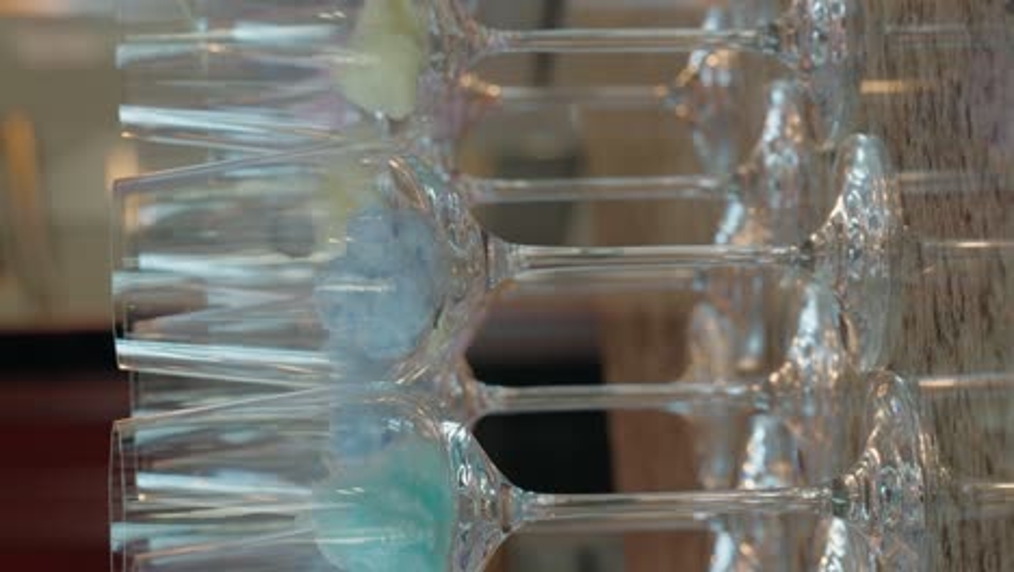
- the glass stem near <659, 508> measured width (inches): 0.4
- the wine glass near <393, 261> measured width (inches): 2.2
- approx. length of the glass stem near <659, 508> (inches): 3.2
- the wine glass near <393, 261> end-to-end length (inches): 7.5
